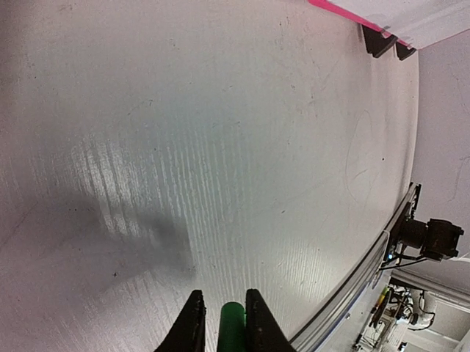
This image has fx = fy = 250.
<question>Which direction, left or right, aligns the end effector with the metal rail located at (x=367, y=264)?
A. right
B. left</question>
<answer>A</answer>
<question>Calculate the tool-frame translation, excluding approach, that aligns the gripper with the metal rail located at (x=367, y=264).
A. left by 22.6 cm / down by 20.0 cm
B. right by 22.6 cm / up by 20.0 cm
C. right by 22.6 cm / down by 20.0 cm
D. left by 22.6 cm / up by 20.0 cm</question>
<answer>C</answer>
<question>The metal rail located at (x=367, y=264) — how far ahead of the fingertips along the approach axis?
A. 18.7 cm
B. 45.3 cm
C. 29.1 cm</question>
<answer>A</answer>
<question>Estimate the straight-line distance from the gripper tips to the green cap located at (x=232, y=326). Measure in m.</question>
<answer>0.014 m</answer>
